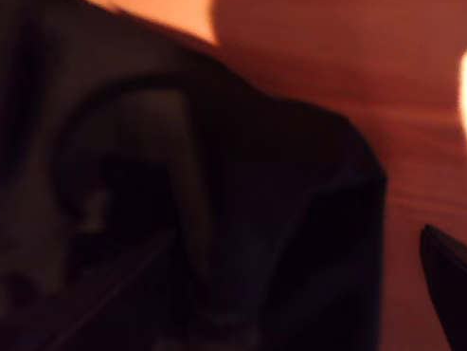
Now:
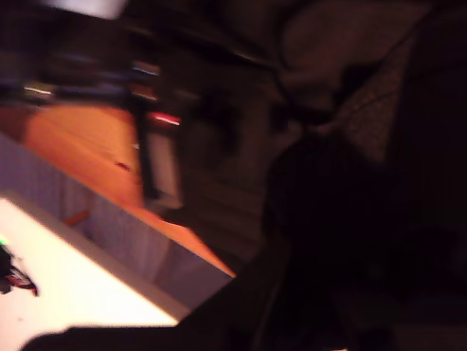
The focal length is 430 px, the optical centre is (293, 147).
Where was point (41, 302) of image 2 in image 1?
out of view
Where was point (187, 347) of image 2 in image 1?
on the gripper
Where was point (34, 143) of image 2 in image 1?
out of view
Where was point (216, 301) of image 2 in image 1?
on the gripper
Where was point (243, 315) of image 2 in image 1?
on the gripper
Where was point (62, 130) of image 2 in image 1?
out of view
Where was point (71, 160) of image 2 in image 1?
out of view
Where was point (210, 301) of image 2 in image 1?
on the gripper
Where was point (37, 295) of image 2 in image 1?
out of view
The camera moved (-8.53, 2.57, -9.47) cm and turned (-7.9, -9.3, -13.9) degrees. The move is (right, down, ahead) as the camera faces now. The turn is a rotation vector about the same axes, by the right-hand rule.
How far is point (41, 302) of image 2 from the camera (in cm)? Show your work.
Match in image 1: out of view, so can't triangulate
Estimated depth ≈ 51.2 cm
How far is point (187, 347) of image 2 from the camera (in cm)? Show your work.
Match in image 1: it moves with the camera, so can't triangulate
Estimated depth ≈ 5.4 cm
